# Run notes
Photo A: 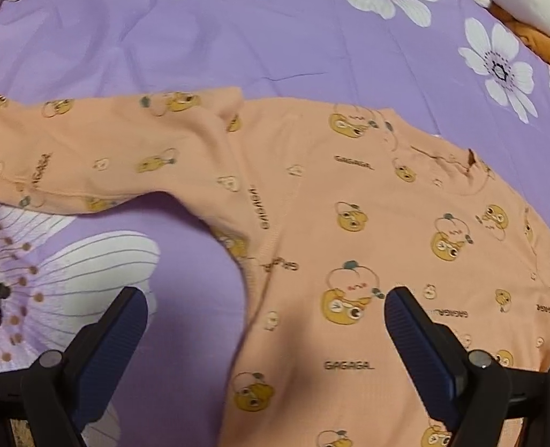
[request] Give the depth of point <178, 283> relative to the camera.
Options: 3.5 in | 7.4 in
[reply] 7.4 in
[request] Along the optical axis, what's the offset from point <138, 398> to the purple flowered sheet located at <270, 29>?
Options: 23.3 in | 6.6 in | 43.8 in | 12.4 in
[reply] 6.6 in
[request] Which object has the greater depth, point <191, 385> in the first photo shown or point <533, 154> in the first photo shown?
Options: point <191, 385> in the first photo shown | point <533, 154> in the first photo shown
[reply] point <533, 154> in the first photo shown
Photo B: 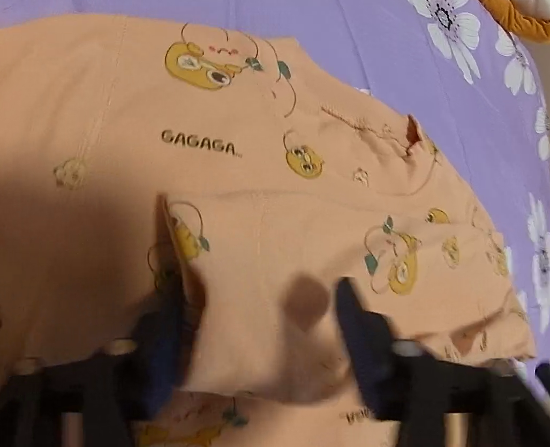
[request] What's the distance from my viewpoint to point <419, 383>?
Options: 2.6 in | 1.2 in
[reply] 2.6 in
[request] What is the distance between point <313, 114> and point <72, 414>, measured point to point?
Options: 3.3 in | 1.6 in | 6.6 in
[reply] 6.6 in
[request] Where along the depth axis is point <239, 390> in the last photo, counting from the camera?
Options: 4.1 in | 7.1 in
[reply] 4.1 in
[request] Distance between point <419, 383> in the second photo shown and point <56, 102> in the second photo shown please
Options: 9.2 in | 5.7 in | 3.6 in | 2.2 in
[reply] 5.7 in
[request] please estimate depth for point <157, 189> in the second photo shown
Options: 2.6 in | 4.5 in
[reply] 4.5 in
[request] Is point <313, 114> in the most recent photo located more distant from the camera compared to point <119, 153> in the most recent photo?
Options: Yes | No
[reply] Yes
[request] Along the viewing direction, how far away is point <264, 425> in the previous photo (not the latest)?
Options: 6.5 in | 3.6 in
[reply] 6.5 in
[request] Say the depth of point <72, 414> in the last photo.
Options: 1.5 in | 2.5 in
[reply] 2.5 in
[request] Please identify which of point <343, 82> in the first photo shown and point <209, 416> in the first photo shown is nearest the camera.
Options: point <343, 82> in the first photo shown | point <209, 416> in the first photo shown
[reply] point <209, 416> in the first photo shown
